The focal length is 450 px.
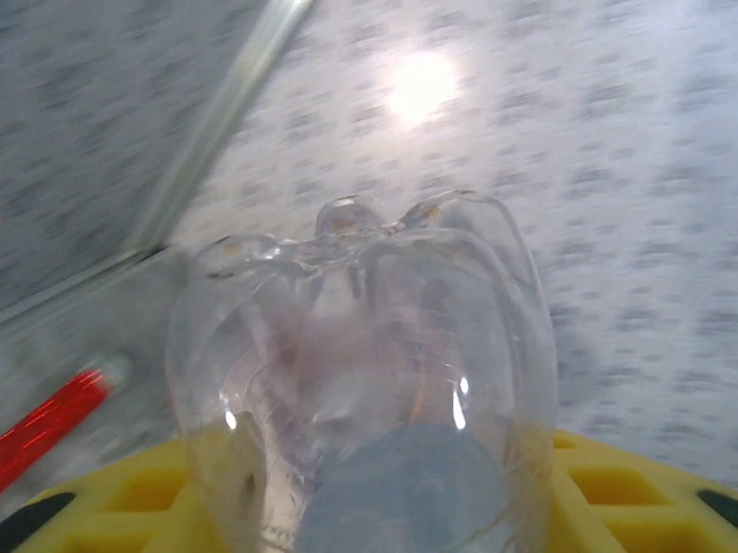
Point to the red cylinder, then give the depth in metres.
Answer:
[52, 421], 0.431 metres

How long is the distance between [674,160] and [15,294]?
0.747m

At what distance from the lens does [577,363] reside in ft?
1.968

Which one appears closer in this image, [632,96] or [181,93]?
[632,96]

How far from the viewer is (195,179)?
2.089ft

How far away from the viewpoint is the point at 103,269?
0.634 m

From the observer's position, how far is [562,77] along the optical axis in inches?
18.23

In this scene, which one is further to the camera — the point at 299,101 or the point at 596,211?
the point at 299,101

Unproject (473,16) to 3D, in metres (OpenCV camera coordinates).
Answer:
(0.102, -0.269, 0.462)

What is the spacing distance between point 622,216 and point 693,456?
1.199ft

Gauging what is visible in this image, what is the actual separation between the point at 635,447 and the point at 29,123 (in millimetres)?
783

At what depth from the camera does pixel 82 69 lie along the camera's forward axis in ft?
1.149

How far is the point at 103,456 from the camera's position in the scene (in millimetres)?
472

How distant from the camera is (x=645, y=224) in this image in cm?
50.0

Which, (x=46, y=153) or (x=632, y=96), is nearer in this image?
(x=46, y=153)

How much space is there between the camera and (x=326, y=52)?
0.521 m

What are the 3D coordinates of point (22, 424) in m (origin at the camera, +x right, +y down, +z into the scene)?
(-0.327, 0.137, 0.415)

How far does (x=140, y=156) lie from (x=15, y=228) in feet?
0.491
